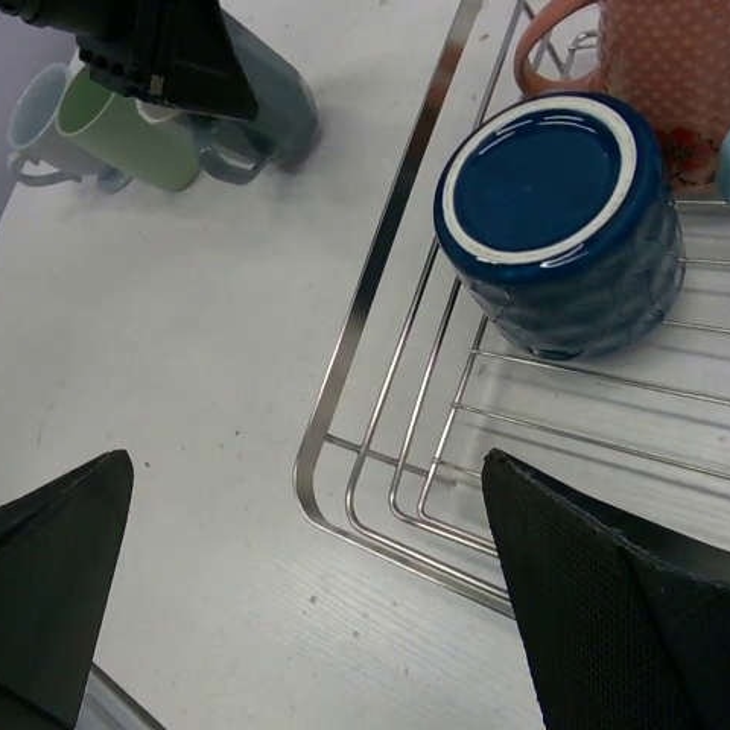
<question>By the rule that equal-sized things look smaller with distance, which of two equal-sized objects at these positions would seem smallest, the dark blue cup or the green mug at [99, 120]?
a. the green mug
b. the dark blue cup</question>
<answer>a. the green mug</answer>
<question>Rotate the picture 90 degrees anticlockwise: which edge, top or bottom, is the dish rack at [666, 429] now closer to?
a. bottom
b. top</question>
<answer>b. top</answer>
<question>Suppose the picture is drawn on a screen starting at its top row. Which shows up first, the dark blue cup or the salmon-pink mug at [689, 61]?
a. the salmon-pink mug
b. the dark blue cup</question>
<answer>a. the salmon-pink mug</answer>
<question>Suppose each object is pasted where the other one was. Is the dark blue cup now to the right or left of the green mug at [99, 120]?
a. left
b. right</question>
<answer>a. left</answer>
<question>Sweeping a sheet leftward across the whole view, which ends up covered first: the salmon-pink mug at [689, 61] or the green mug at [99, 120]?
a. the green mug
b. the salmon-pink mug</question>
<answer>b. the salmon-pink mug</answer>
<question>Along the camera's left-right direction, which way would the dark blue cup have to move to get closer to the salmon-pink mug at [689, 61]: right or left?
a. left
b. right</question>
<answer>b. right</answer>
